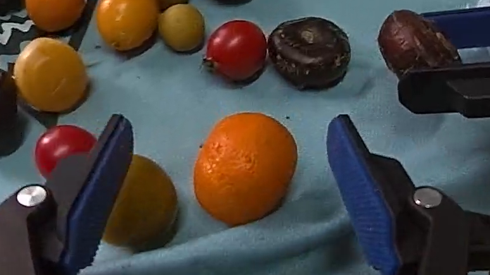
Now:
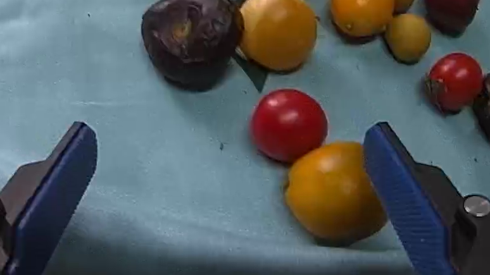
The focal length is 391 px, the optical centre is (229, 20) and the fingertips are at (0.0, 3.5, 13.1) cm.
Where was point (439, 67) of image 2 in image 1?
[212, 43]
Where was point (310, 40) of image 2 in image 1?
[78, 72]
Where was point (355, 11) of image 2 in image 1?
[114, 28]
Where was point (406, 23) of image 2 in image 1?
[169, 17]
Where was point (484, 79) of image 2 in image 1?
[270, 35]
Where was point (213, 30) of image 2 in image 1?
out of view
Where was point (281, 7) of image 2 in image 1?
[37, 57]
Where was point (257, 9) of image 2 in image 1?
[19, 67]
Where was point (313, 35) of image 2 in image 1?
[81, 66]
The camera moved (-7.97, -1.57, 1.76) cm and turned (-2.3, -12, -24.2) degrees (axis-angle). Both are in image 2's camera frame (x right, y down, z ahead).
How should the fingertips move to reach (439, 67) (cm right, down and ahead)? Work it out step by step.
Match in image 1: (212, 43)
Lens distortion: too large to triangulate
Estimated depth ~ 17.5 cm
Right of the camera ~ 10.6 cm
Down from the camera ~ 2.4 cm
Offset = (right, down, depth) - fingertips = (10.6, 2.4, 17.5) - (0.0, 3.5, 13.1) = (10.6, -1.1, 4.4) cm
Is that point where the fingertips would close? no
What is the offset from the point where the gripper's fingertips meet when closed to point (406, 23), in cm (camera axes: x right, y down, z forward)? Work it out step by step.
Match in image 1: (169, 17)
Lens distortion: too large to triangulate
Estimated depth ~ 19.5 cm
Right of the camera ~ 9.6 cm
Down from the camera ~ 0.2 cm
Offset = (right, down, depth) - fingertips = (9.6, 0.2, 19.5) - (0.0, 3.5, 13.1) = (9.6, -3.3, 6.4) cm
Is that point where the fingertips would close? no
